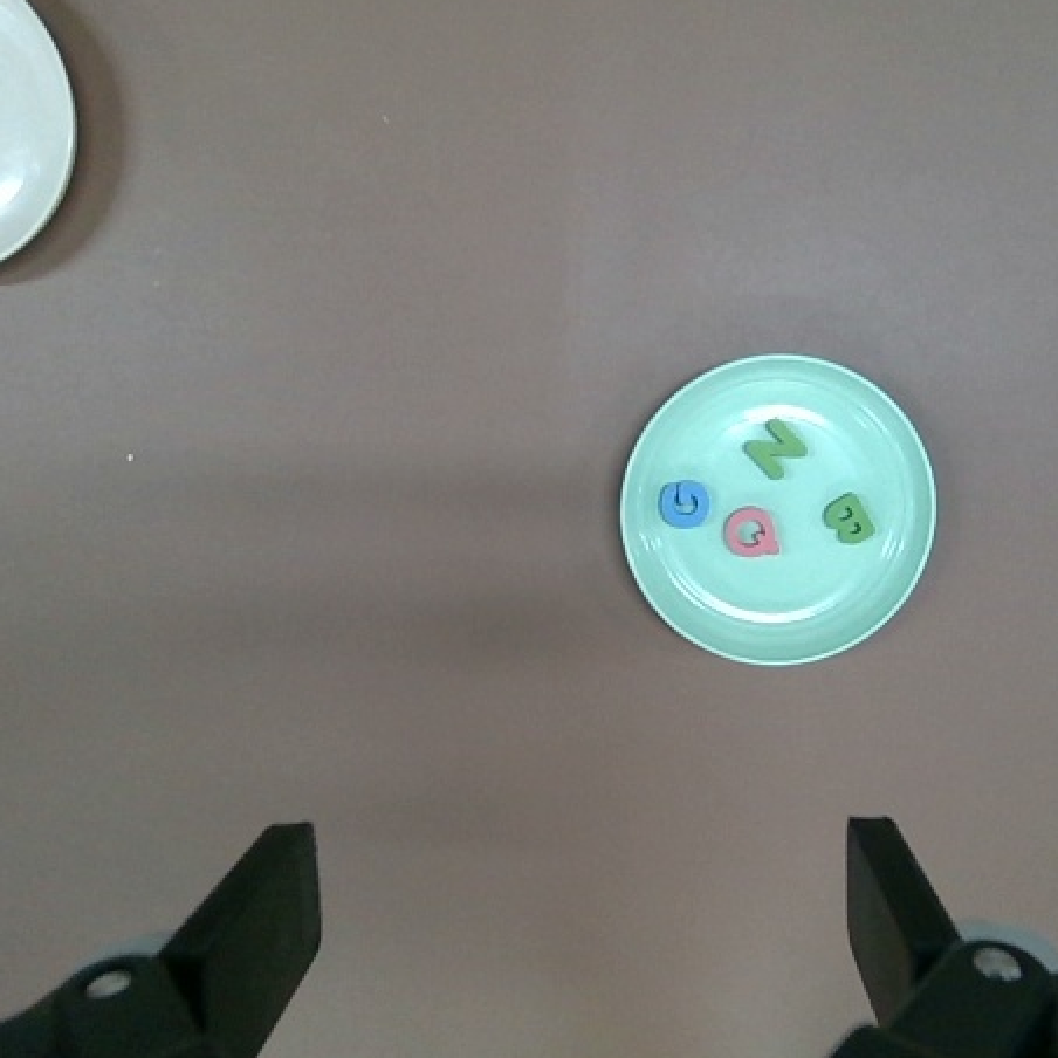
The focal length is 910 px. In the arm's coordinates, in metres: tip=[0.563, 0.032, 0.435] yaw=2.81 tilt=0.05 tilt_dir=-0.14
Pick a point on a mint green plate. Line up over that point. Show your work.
Mint green plate: pixel (780, 504)
Where the gripper would land: (654, 515)
Error right in the image ≈ 0.083 m
Error up in the image ≈ 0.005 m
Image right, in the arm's axes = (cos(yaw), sin(yaw)) = (cos(2.81), sin(2.81)) = (-0.946, 0.326)
Image up, in the arm's axes = (-sin(yaw), cos(yaw)) = (-0.326, -0.946)
Move = error right × image right + error up × image up = 0.083 × (-0.946, 0.326) + 0.005 × (-0.326, -0.946) = (-0.080, 0.022) m
New position = tip + move = (0.563, 0.032) + (-0.080, 0.022) = (0.483, 0.054) m
Distance to move = √((-0.080)² + 0.022²) = 0.083 m
Lined up to begin with (within 0.02 m)? 0.083 ≥ 0.02, so no
